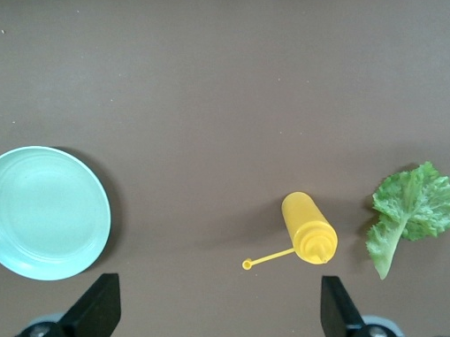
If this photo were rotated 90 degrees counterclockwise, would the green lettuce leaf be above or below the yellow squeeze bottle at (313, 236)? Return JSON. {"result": "above"}
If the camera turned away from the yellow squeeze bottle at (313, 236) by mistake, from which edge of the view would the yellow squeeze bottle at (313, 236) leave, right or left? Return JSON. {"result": "right"}
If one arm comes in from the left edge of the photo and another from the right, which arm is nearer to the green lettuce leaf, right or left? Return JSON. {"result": "right"}
